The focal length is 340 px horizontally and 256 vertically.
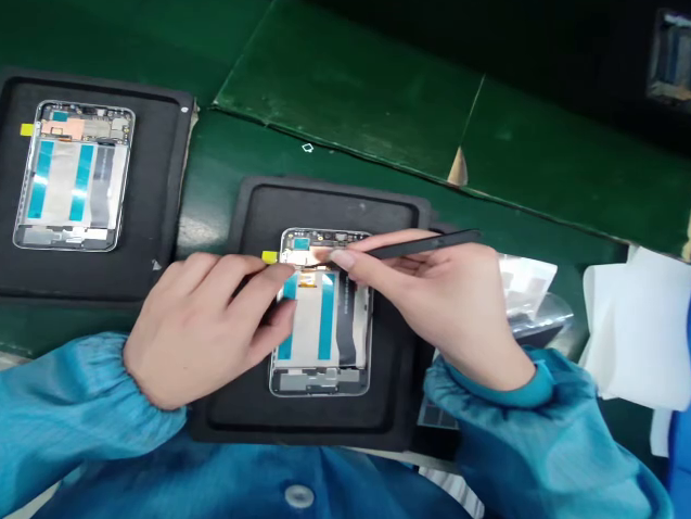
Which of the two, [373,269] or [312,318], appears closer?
[373,269]

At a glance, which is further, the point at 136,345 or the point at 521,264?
the point at 521,264

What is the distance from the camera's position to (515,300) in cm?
39.8

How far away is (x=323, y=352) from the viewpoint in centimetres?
27.4

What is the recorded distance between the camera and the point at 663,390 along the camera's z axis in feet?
1.554

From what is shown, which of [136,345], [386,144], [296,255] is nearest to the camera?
[136,345]

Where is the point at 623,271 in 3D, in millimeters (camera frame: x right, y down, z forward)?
(290, 12, 442)

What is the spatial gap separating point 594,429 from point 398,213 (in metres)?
0.214

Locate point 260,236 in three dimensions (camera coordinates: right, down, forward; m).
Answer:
(-0.066, -0.024, 0.260)

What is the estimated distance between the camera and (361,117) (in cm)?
32.3

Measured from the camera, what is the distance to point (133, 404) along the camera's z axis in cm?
18.2

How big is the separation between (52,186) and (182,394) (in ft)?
0.749

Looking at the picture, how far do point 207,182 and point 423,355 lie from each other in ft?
0.868

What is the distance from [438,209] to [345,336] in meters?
0.195

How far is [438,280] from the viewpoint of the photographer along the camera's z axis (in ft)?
0.739

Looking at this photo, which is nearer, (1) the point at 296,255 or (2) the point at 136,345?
(2) the point at 136,345

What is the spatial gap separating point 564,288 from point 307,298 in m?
0.313

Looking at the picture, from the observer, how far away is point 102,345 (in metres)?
0.201

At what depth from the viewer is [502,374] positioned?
0.750 feet

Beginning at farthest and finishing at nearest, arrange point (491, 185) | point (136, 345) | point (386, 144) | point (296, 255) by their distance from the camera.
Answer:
point (491, 185), point (386, 144), point (296, 255), point (136, 345)

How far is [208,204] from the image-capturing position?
293 millimetres

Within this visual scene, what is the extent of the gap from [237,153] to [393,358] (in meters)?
0.267

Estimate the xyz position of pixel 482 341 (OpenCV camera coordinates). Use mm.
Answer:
(75, 60, 226)
